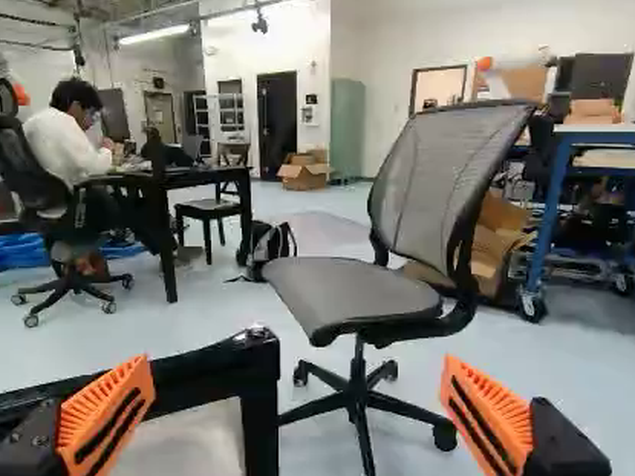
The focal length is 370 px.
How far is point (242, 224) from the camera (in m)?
2.82
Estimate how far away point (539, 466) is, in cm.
11.1
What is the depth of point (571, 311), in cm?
213.0
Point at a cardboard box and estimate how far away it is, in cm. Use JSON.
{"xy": [306, 169], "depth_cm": 595.1}
